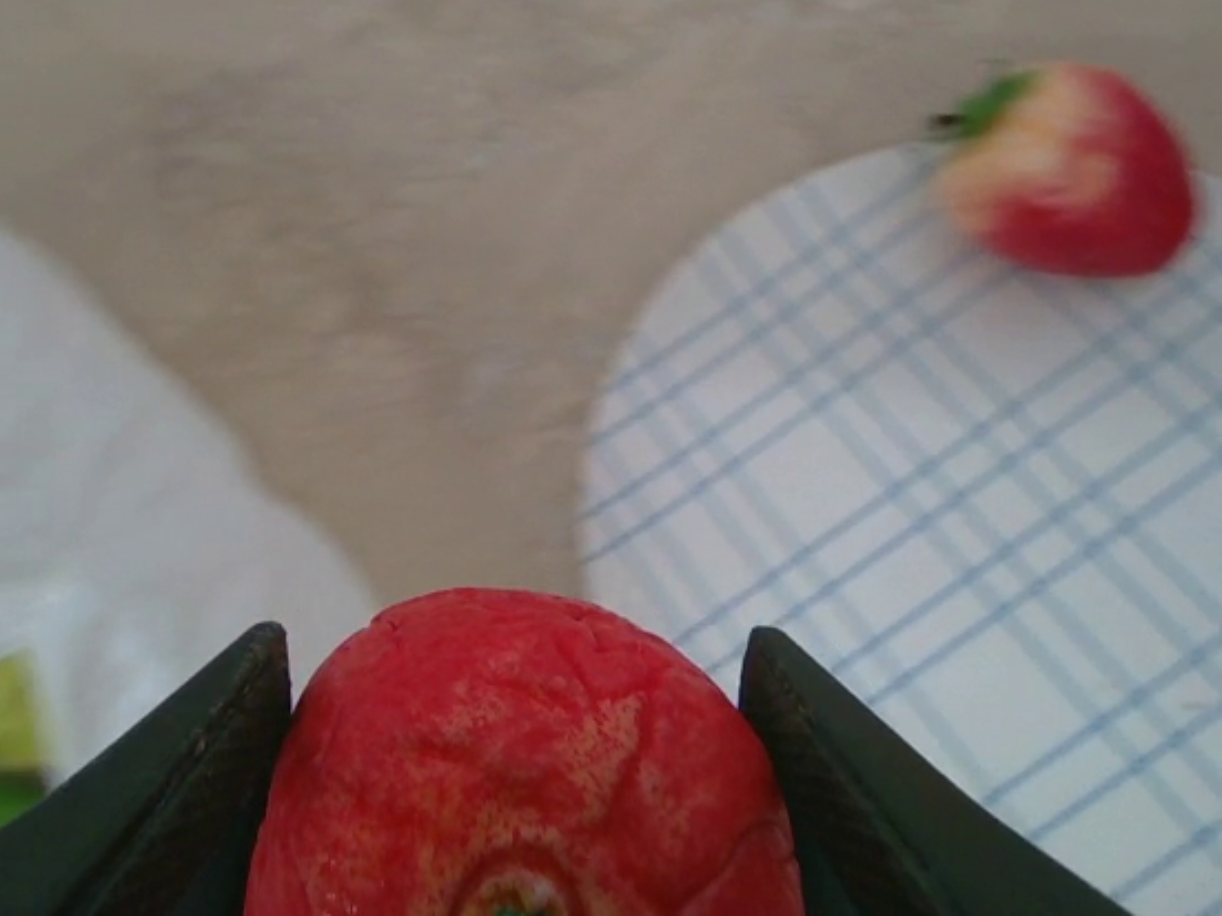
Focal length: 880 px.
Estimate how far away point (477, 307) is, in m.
0.337
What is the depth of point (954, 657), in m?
0.251
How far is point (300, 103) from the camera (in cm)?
39.7
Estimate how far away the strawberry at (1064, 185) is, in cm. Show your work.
Real span ≈ 6.0 cm
Opposite edges: (1064, 65), (1064, 273)
Apparent span = 273 - 65 = 208 px
Distance from the camera = focal length · real span / apparent span = 880 · 6.0 / 208 = 25.4 cm
